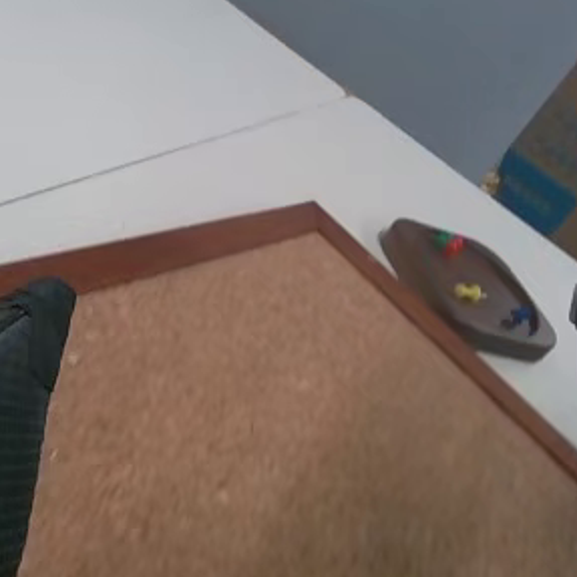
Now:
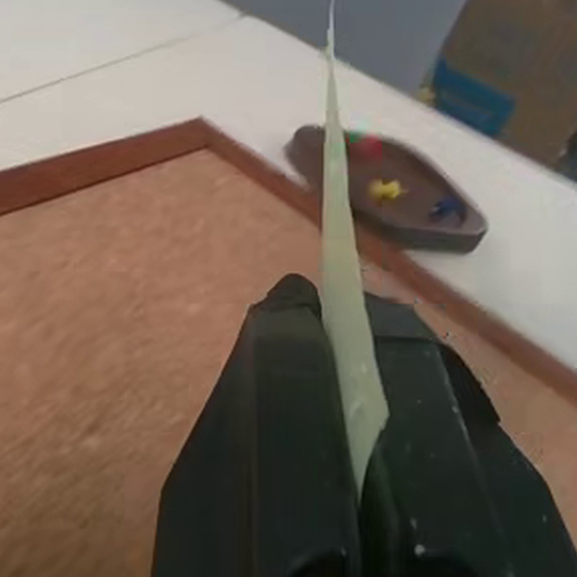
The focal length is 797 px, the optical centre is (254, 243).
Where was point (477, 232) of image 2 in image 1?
[546, 344]
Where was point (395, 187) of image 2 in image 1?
[476, 291]
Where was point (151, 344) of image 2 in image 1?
[270, 413]
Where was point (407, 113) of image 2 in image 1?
[488, 214]
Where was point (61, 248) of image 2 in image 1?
[199, 313]
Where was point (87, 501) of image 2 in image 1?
[219, 546]
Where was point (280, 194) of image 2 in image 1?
[377, 284]
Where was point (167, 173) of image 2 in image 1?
[285, 252]
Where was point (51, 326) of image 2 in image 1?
[191, 385]
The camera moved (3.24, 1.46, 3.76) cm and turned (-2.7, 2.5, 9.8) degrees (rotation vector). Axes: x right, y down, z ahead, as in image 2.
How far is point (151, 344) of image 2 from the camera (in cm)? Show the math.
Match in image 1: (270, 413)
Lens distortion: small
Without the rotation = (270, 413) rotated by (2.7, -2.5, -9.8) degrees = (261, 372)
Disparity in x = 261 − 151 = 110 px
Pixels from centre = 261 − 254 = 7 px
Depth = (focal length × move right − pixels from centre × move ahead) ÷ disparity = (797 × 3.24 − 7 × 3.76) ÷ 110 = (2582.28 − 26.32) ÷ 110 = 2555.96 ÷ 110 = 23.2 cm
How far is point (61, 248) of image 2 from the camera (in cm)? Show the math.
Match in image 1: (199, 313)
Lens distortion: small
Without the rotation = (199, 313) rotated by (2.7, -2.5, -9.8) degrees = (174, 287)
Disparity in x = 174 − 61 = 113 px
Pixels from centre = 174 − 254 = -80 px
Depth = (focal length × move right − pixels from centre × move ahead) ÷ disparity = (797 × 3.24 − (-80) × 3.76) ÷ 113 = (2582.28 − (-300.8)) ÷ 113 = 2883.08 ÷ 113 = 25.5 cm
